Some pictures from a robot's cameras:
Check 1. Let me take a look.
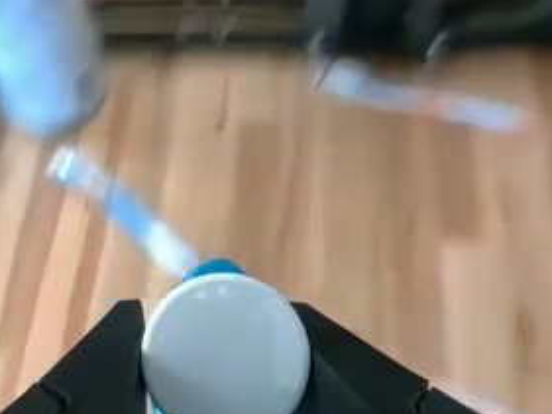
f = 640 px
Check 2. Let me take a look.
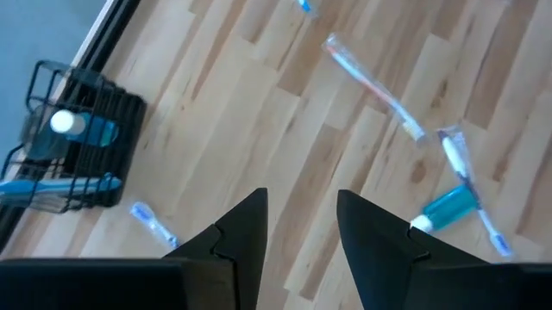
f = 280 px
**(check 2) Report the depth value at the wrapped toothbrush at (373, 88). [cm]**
40.3 centimeters

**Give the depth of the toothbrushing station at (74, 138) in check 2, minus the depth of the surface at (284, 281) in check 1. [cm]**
-19.2 centimeters

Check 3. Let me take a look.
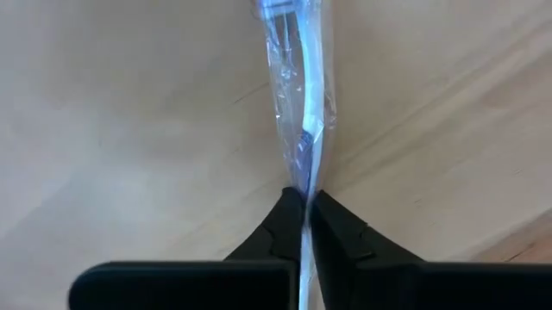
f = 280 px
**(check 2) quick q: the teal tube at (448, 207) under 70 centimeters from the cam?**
yes

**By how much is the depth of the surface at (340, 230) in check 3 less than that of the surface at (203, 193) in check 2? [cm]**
31.6 centimeters

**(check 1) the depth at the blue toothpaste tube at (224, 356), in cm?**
8.4 centimeters

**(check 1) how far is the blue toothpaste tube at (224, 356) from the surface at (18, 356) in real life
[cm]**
43.6 centimeters

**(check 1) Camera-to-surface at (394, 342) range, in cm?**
48.2 centimeters

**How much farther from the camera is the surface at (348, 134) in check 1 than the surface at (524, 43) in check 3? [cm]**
50.6 centimeters

